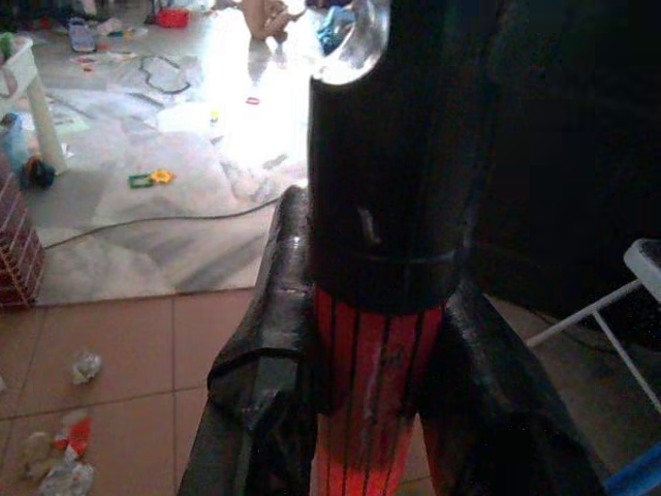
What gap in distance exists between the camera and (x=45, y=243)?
44.28 inches

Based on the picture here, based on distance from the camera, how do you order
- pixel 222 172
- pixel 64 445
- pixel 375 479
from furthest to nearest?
pixel 222 172
pixel 64 445
pixel 375 479

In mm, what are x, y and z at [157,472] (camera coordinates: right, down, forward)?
(-318, 411, 757)

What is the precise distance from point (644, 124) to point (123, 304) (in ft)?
3.999

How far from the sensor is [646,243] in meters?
0.832

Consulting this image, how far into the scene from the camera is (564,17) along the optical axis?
31.97 inches

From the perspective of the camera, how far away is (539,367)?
61 millimetres

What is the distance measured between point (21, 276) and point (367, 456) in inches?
42.27

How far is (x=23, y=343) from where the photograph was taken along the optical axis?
0.897 meters

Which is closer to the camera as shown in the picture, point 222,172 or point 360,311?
point 360,311

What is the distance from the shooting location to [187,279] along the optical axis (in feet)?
3.622

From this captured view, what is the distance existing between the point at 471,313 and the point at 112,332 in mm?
1040

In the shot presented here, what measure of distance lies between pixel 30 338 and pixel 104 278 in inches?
8.24

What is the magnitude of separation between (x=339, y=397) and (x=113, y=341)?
1.008 metres

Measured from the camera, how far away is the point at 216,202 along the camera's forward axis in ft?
4.498

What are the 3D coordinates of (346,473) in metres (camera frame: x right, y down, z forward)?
(0.003, 0.049, 0.091)

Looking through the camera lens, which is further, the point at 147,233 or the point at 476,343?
the point at 147,233

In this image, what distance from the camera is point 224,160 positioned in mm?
1570

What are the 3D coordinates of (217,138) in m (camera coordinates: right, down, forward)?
(-0.465, -0.422, 1.684)

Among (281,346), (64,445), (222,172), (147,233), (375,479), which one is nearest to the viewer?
(281,346)

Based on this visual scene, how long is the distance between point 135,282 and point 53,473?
463mm

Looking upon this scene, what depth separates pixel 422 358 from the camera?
6.6 cm
